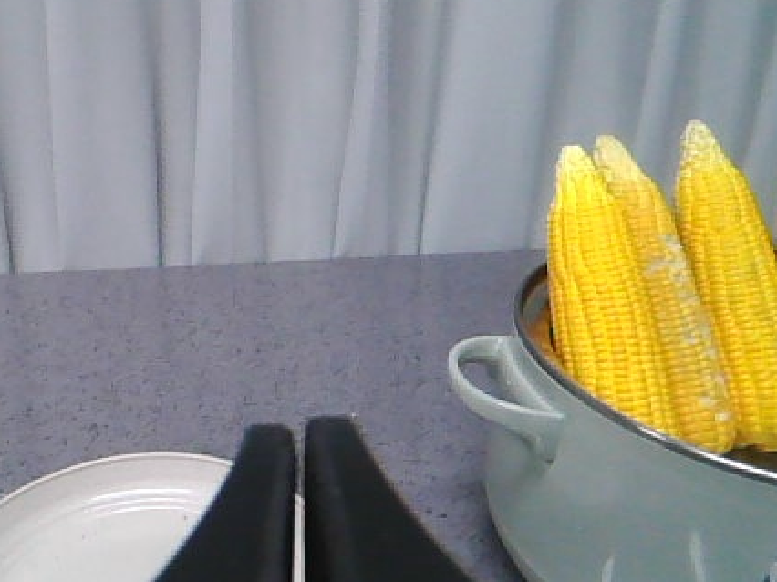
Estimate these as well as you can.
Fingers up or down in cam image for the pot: down
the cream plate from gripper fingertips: 0.39 meters
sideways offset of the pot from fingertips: 0.17 meters right
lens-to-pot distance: 0.35 meters
